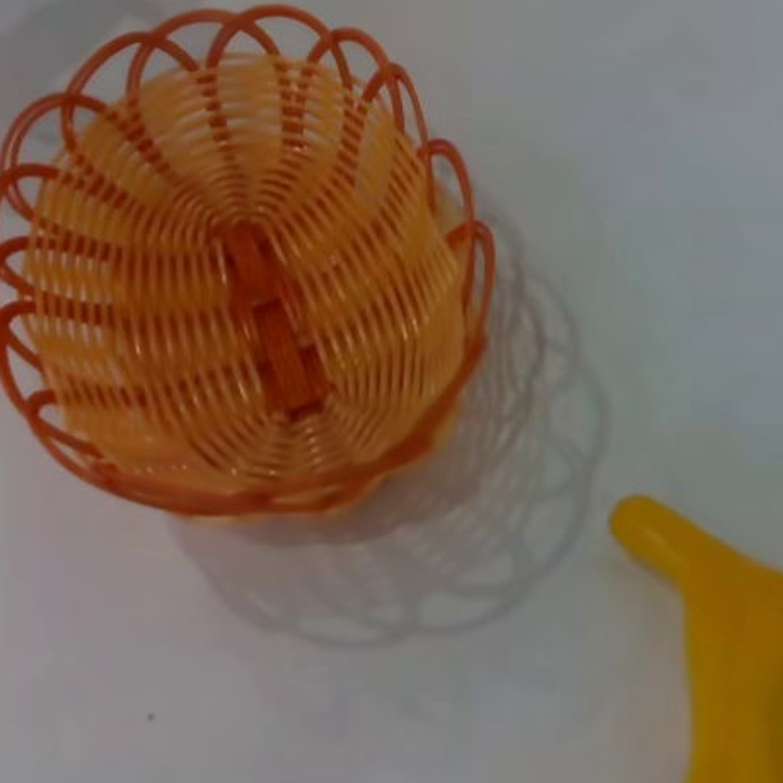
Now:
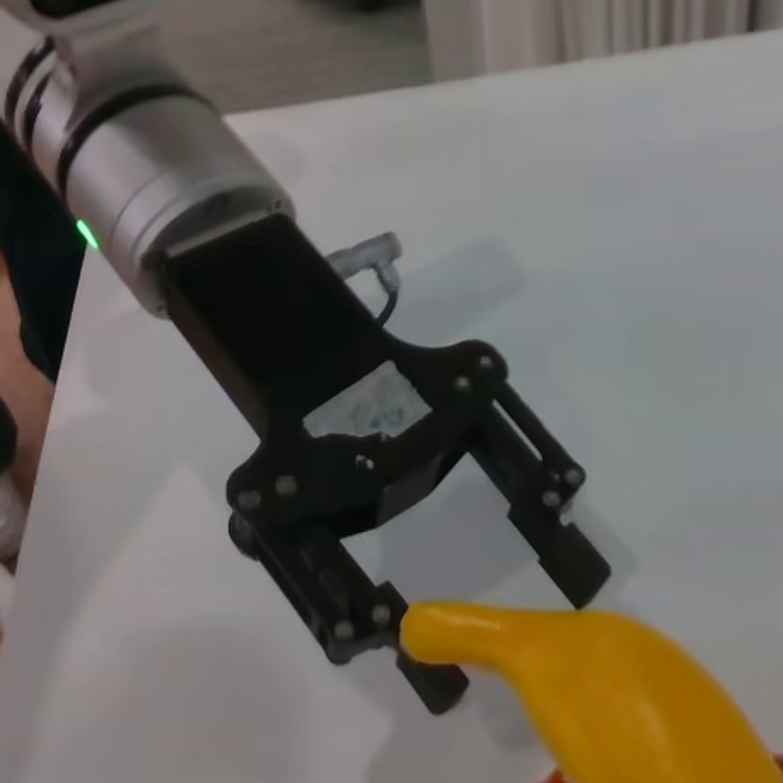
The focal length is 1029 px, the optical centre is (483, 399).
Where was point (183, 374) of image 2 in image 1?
out of view
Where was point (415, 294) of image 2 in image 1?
out of view
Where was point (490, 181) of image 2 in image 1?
out of view
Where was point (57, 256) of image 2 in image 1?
out of view
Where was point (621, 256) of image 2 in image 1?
out of view
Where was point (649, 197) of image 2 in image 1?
out of view
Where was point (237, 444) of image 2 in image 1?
out of view
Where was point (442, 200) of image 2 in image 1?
out of view
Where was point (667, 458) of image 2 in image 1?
out of view
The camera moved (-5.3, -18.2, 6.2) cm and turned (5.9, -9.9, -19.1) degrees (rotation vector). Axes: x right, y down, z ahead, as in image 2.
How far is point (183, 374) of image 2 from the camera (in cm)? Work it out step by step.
In image 1: out of view, so can't triangulate
Estimated depth ≈ 45.5 cm
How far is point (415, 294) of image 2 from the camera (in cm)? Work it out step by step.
In image 1: out of view, so can't triangulate
Estimated depth ≈ 47.7 cm
